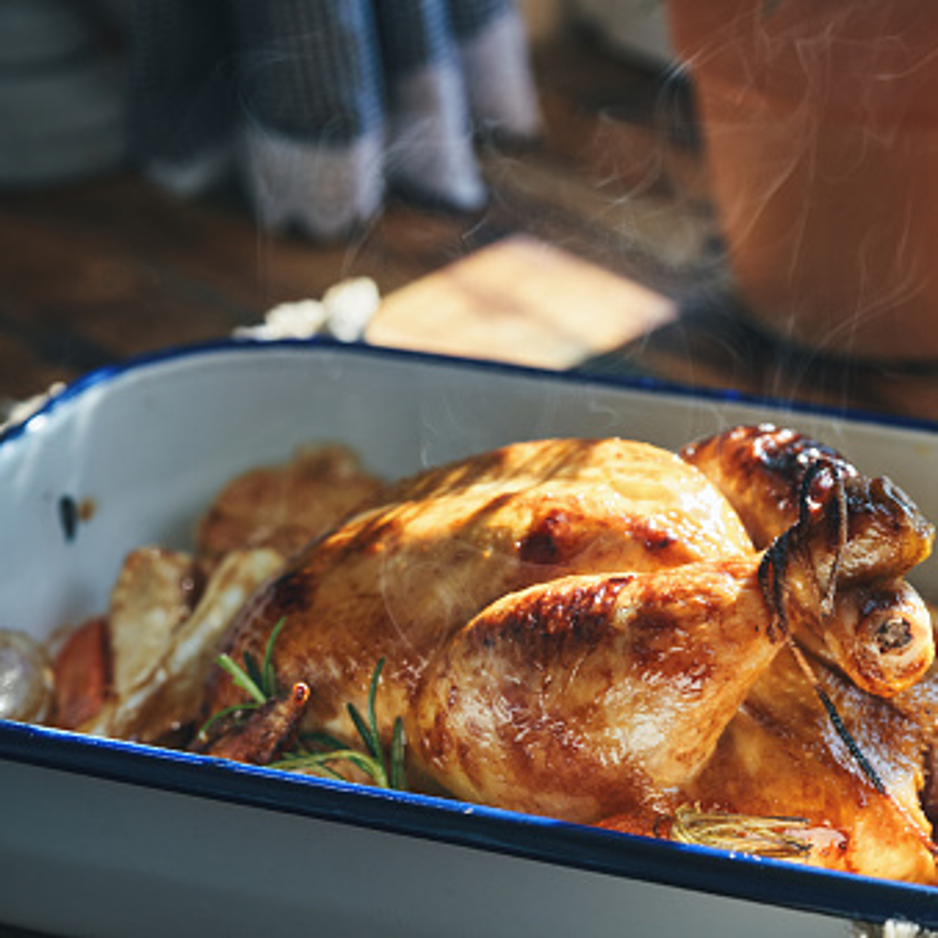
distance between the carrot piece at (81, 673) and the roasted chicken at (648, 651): 26 cm
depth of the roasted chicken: 69 cm
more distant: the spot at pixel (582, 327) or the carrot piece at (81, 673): the spot at pixel (582, 327)
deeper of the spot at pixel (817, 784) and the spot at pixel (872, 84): the spot at pixel (872, 84)
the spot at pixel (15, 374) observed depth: 114 cm
